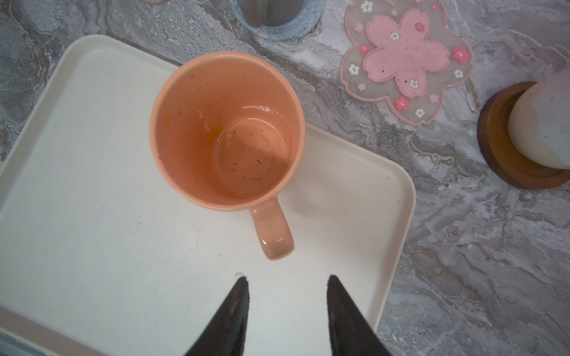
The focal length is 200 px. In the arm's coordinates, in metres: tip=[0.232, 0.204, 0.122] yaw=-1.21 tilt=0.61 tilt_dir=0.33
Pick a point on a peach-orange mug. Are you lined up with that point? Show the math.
Peach-orange mug: at (227, 129)
Where the gripper would land if lowered vertically: (282, 243)
Error right in the image ≈ -0.053 m
Error up in the image ≈ 0.103 m
Image right, in the arm's axes = (cos(yaw), sin(yaw)) = (cos(-1.21), sin(-1.21)) = (0.353, -0.936)
Image up, in the arm's axes = (-sin(yaw), cos(yaw)) = (0.936, 0.353)
Move = error right * image right + error up * image up = -0.053 * (0.353, -0.936) + 0.103 * (0.936, 0.353) = (0.078, 0.086) m
Target = tip + move = (0.232, 0.204) + (0.078, 0.086) = (0.310, 0.290) m
Distance to move = sqrt(0.078^2 + 0.086^2) = 0.116 m
Lined up (within 0.02 m)? 0.116 >= 0.02, so no
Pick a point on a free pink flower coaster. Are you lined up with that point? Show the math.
Free pink flower coaster: at (404, 58)
Where the gripper would land if lowered vertically: (282, 243)
Error right in the image ≈ 0.139 m
Error up in the image ≈ 0.189 m
Image right, in the arm's axes = (cos(yaw), sin(yaw)) = (cos(-1.21), sin(-1.21)) = (0.353, -0.936)
Image up, in the arm's axes = (-sin(yaw), cos(yaw)) = (0.936, 0.353)
Move = error right * image right + error up * image up = 0.139 * (0.353, -0.936) + 0.189 * (0.936, 0.353) = (0.226, -0.063) m
Target = tip + move = (0.232, 0.204) + (0.226, -0.063) = (0.458, 0.141) m
Distance to move = sqrt(0.226^2 + (-0.063)^2) = 0.235 m
Lined up (within 0.02 m)? 0.235 >= 0.02, so no
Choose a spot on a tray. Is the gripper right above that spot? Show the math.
Tray: at (92, 215)
Where the gripper would land if lowered vertically: (282, 243)
Error right in the image ≈ -0.188 m
Error up in the image ≈ 0.026 m
Image right, in the arm's axes = (cos(yaw), sin(yaw)) = (cos(-1.21), sin(-1.21)) = (0.353, -0.936)
Image up, in the arm's axes = (-sin(yaw), cos(yaw)) = (0.936, 0.353)
Move = error right * image right + error up * image up = -0.188 * (0.353, -0.936) + 0.026 * (0.936, 0.353) = (-0.042, 0.185) m
Target = tip + move = (0.232, 0.204) + (-0.042, 0.185) = (0.190, 0.389) m
Distance to move = sqrt((-0.042)^2 + 0.185^2) = 0.190 m
Lined up (within 0.02 m)? 0.190 >= 0.02, so no
